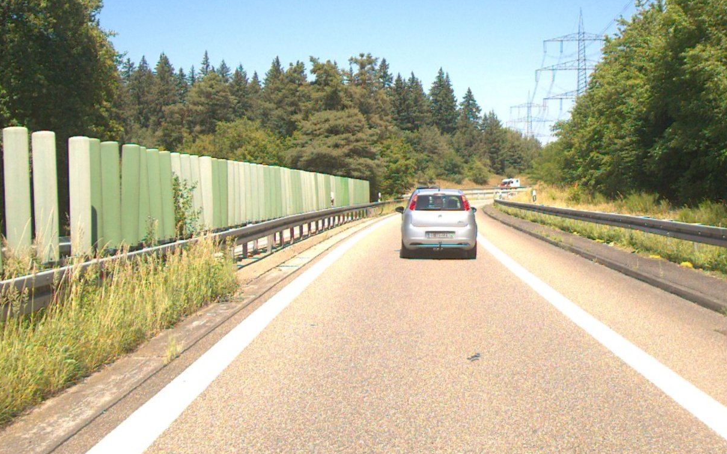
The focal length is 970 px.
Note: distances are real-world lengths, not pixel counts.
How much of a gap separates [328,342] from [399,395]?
2459 millimetres

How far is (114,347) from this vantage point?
833 cm

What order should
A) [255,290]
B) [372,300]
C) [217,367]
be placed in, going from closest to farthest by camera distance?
1. [217,367]
2. [372,300]
3. [255,290]

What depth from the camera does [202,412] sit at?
662cm

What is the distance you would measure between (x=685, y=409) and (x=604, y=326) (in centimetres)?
403

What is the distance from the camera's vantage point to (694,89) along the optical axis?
41.8 metres

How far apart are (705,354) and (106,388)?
5.33 meters

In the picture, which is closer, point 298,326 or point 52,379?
point 52,379

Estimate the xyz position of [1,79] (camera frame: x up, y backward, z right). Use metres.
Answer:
(5.02, -35.29, -12.87)

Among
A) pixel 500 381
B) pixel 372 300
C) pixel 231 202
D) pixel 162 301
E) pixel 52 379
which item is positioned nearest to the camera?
pixel 52 379

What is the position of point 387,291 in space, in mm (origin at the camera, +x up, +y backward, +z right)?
(-896, -14213, 357)

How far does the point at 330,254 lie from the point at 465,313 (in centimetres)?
996

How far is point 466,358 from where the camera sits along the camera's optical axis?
8.87 m

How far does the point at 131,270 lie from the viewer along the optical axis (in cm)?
1021

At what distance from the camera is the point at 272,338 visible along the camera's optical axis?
387 inches

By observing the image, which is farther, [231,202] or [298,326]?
[231,202]

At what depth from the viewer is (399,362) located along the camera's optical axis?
8494 millimetres

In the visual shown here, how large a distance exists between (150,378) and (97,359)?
49 centimetres

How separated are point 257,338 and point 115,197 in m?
2.92

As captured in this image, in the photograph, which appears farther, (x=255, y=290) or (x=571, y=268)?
(x=571, y=268)

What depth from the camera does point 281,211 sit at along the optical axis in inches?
951

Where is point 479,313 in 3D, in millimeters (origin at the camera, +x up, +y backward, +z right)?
(-998, -11795, 1407)

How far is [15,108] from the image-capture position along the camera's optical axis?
35509 millimetres
